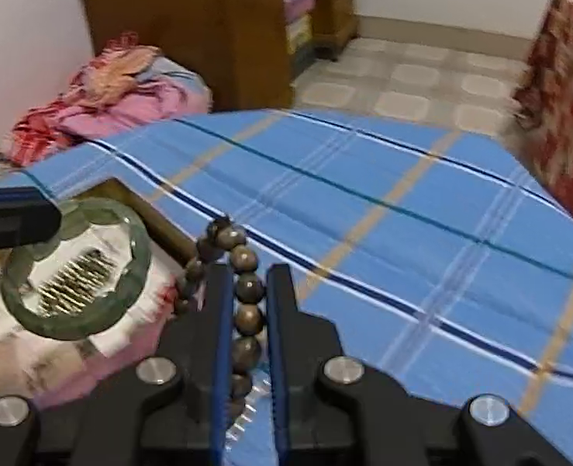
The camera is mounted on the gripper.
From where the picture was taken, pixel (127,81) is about 46 inches away.
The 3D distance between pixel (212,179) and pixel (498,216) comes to 9 inches.
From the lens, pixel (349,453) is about 3 inches away.
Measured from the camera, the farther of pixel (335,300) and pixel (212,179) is pixel (212,179).
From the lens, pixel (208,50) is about 49 inches away.
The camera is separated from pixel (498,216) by 13 inches.
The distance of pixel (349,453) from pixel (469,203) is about 12 inches.
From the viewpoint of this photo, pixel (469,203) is 13 inches away.
